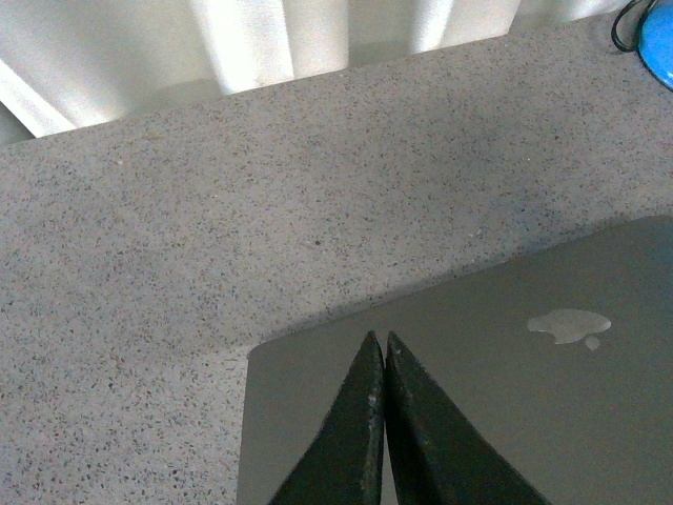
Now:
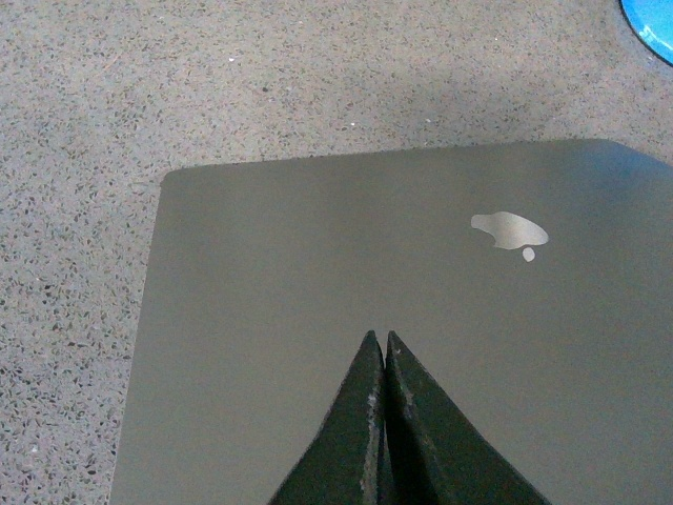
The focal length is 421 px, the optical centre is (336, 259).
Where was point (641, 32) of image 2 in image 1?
[667, 79]
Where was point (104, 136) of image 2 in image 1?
[193, 321]
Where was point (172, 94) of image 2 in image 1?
[241, 267]
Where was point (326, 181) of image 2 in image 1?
[389, 325]
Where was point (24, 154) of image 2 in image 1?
[136, 352]
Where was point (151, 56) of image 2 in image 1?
[217, 235]
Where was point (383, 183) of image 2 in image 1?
[441, 315]
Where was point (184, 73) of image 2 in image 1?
[246, 244]
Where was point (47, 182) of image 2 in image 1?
[157, 374]
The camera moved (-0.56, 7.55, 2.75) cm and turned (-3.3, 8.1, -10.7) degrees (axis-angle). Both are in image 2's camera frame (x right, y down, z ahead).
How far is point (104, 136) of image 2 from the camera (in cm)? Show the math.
In image 1: (193, 321)
Lens distortion: small
Without the rotation = (193, 321) rotated by (3.3, -8.1, 10.7) degrees = (117, 265)
Shift in y = 265 − 136 = 129 px
Pixels from centre = 265 − 259 = 6 px
Depth = (focal length × move down − pixels from centre × move ahead) / shift = (421 × 7.55 − 6 × 2.75) / 129 = (3178.55 − 16.5) / 129 = 3162.05 / 129 = 24.5 cm
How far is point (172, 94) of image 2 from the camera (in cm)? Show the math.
In image 1: (241, 267)
Lens distortion: small
Without the rotation = (241, 267) rotated by (3.3, -8.1, 10.7) degrees = (179, 218)
Shift in y = 218 − 94 = 124 px
Pixels from centre = 218 − 259 = -41 px
Depth = (focal length × move down − pixels from centre × move ahead) / shift = (421 × 7.55 − (-41) × 2.75) / 124 = (3178.55 − (-112.75)) / 124 = 3291.3 / 124 = 26.5 cm
